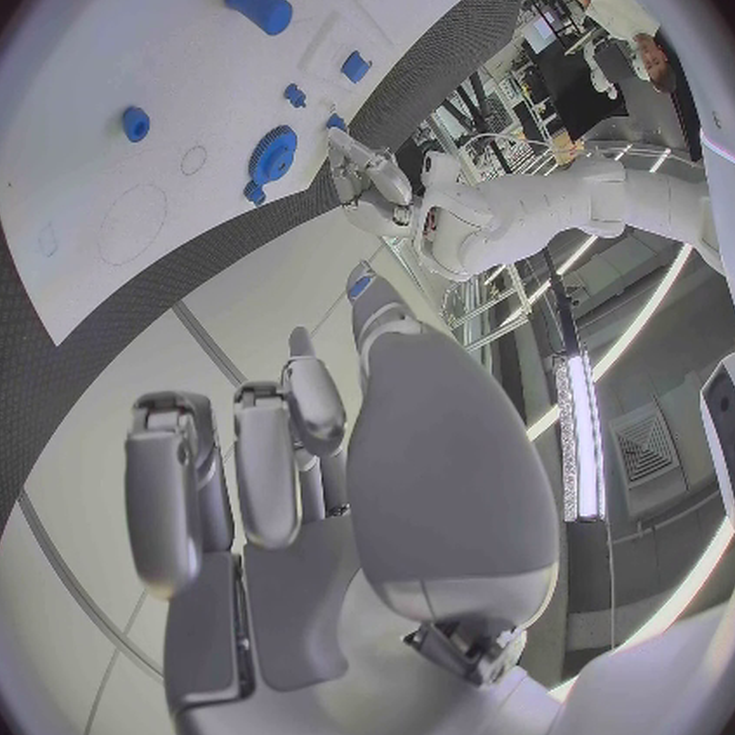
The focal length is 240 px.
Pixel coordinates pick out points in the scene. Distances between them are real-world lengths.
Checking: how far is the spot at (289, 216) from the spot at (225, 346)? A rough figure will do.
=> 28 in
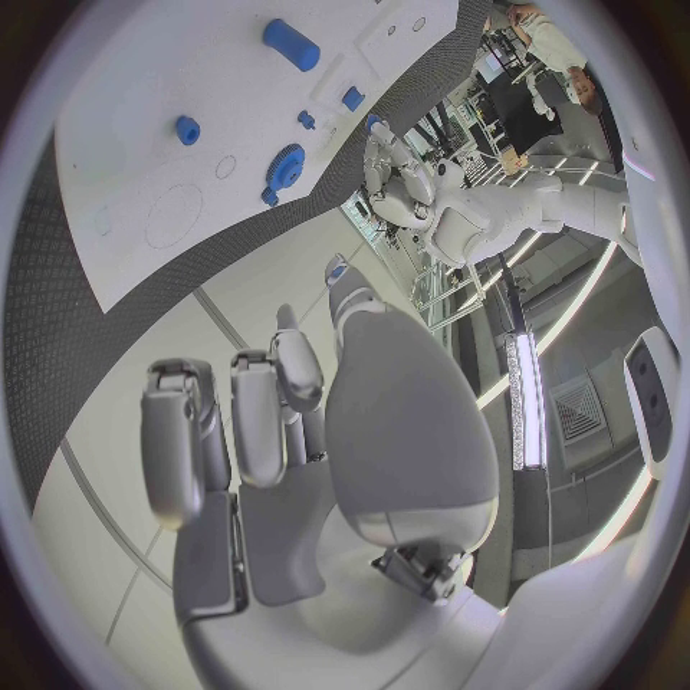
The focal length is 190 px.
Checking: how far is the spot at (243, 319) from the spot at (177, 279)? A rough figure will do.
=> 33 in
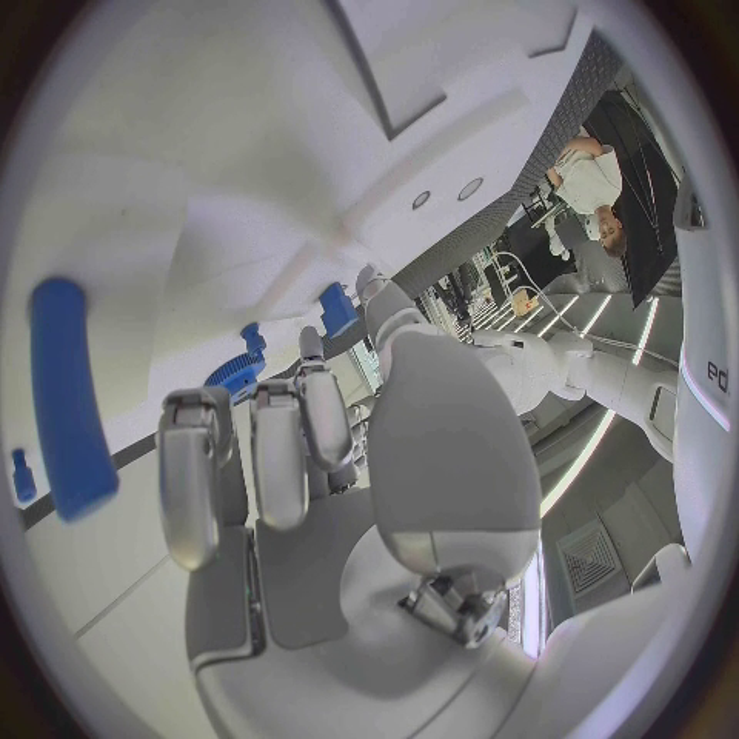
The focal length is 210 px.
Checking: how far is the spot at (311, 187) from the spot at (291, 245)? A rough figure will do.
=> 1 in
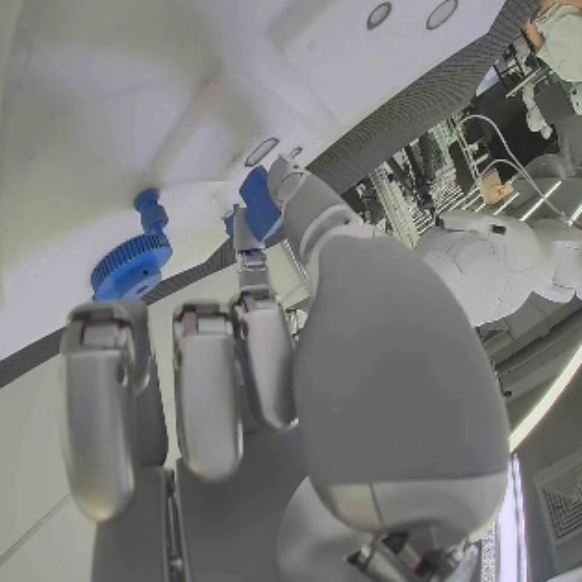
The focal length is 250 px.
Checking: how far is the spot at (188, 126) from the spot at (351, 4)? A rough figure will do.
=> 3 in
